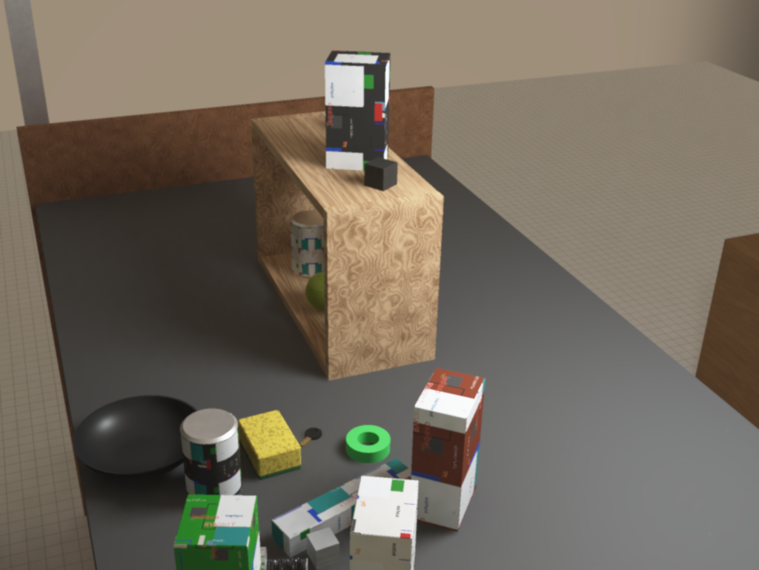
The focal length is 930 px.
Query: Let me know the depth of the bowl at (133,437). (Unit: meters)
Result: 1.35m
Query: The block at (322,548) is how far from the camera in meters?
Result: 1.12m
Query: What's the camera's distance to the box at (356,108) in meters?
Result: 1.45m
Query: Distance from camera: which is greater, point (604,101) or point (142,479)?
Result: point (604,101)
